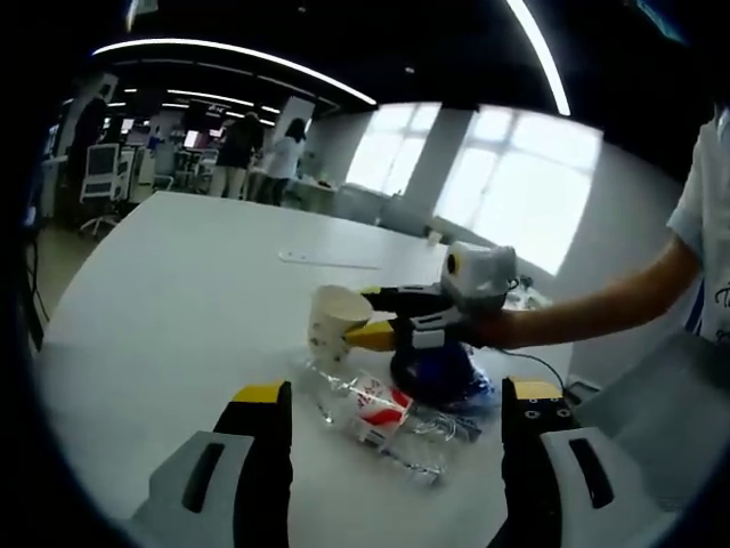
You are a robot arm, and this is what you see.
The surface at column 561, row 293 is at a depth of 75.1 inches.
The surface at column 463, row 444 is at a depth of 8.6 inches.
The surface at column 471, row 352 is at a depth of 16.3 inches.
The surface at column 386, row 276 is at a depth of 25.2 inches.
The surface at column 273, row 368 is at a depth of 9.0 inches.
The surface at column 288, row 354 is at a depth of 10.2 inches.
